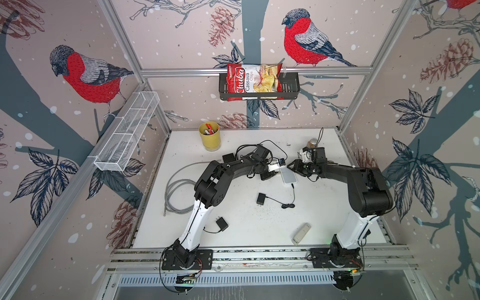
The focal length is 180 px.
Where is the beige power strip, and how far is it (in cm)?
(304, 229), 79.0 cm
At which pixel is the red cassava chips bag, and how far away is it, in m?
(240, 78), 0.888 m
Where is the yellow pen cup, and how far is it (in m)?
(209, 131), 1.059 m
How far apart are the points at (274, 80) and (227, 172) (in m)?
0.538
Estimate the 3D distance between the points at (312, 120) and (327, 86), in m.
0.253
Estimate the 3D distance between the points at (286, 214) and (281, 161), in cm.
25.3
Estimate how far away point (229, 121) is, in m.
1.241
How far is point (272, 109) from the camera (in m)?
1.180
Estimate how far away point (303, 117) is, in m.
1.220
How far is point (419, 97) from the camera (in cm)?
69.5
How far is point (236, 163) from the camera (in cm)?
70.5
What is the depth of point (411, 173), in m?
0.741
